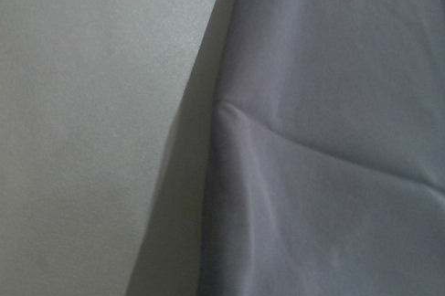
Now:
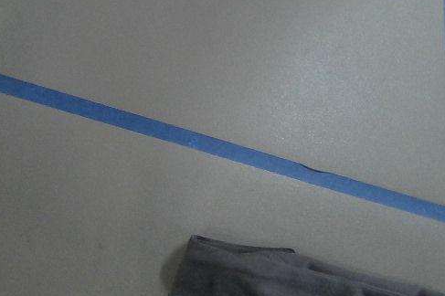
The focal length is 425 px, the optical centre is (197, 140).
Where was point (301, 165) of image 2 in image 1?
out of view
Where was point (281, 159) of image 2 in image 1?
out of view
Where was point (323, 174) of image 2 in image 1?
out of view
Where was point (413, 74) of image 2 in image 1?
out of view
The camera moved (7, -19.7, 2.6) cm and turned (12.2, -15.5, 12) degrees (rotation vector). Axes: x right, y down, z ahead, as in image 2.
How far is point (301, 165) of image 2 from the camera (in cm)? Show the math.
Same point in image 1: out of view, so can't triangulate
Estimated depth ≈ 24.4 cm
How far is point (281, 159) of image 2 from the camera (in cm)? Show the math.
Same point in image 1: out of view, so can't triangulate
Estimated depth ≈ 24.3 cm
